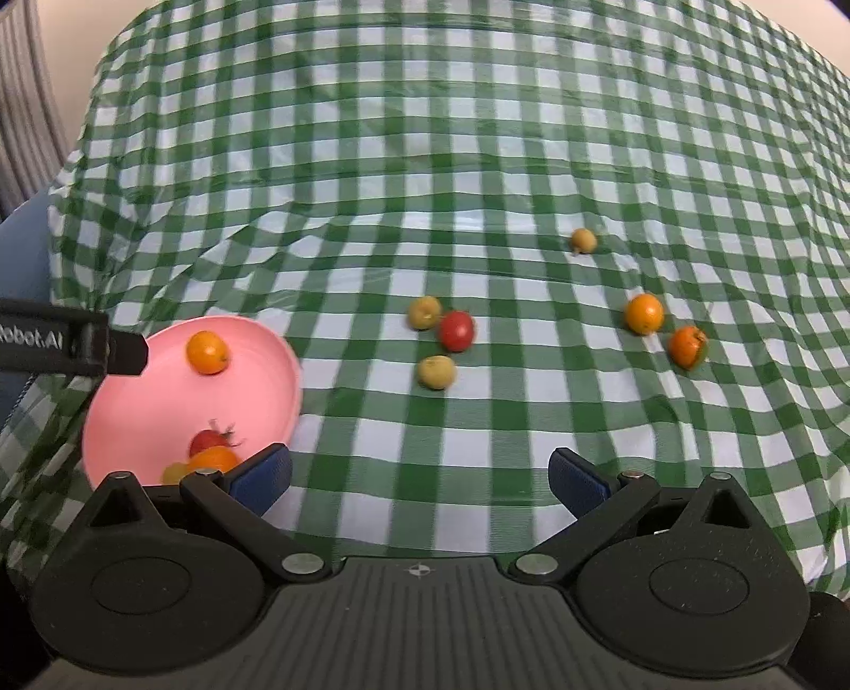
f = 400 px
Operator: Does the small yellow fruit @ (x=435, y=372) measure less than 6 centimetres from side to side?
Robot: yes
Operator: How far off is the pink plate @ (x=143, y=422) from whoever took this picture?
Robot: Maybe 27.0 centimetres.
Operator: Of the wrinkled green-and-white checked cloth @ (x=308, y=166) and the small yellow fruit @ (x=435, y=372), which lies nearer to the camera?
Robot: The small yellow fruit is nearer.
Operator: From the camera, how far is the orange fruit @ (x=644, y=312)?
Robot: 32.0 centimetres from the camera.
